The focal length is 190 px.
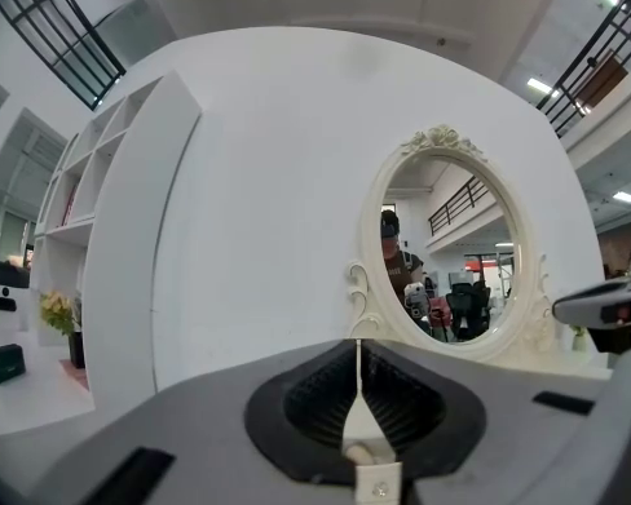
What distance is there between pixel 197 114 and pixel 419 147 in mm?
968

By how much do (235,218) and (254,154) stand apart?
24.7cm

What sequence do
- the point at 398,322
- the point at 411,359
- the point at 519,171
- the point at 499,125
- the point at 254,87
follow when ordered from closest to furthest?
the point at 411,359 → the point at 398,322 → the point at 519,171 → the point at 499,125 → the point at 254,87

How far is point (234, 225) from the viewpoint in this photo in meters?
0.60

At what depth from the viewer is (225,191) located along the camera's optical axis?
0.63m

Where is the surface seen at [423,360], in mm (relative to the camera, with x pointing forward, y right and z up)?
(70, 45, -48)

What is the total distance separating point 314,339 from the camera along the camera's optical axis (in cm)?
48.9

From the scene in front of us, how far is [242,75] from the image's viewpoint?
81.0cm

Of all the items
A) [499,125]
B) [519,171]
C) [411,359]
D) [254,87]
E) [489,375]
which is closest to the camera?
[489,375]

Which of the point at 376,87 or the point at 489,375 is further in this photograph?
the point at 376,87

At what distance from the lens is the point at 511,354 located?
1.072ft

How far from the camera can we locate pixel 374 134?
58.4cm

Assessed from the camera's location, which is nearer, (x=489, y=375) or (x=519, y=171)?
(x=489, y=375)

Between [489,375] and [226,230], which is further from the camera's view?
[226,230]

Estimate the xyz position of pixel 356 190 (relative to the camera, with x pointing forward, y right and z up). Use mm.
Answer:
(553, 118, 186)

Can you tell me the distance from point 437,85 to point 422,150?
1.735 feet

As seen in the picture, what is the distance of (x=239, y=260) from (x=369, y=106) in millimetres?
719

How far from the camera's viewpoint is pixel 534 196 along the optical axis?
16.90 inches

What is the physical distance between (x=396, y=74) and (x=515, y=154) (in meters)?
0.65

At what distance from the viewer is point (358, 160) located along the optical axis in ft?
1.88

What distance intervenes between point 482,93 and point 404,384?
4.057ft

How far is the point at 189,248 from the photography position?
2.004 feet

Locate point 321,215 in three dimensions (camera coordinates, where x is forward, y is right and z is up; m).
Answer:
(0.556, 0.015, 0.108)
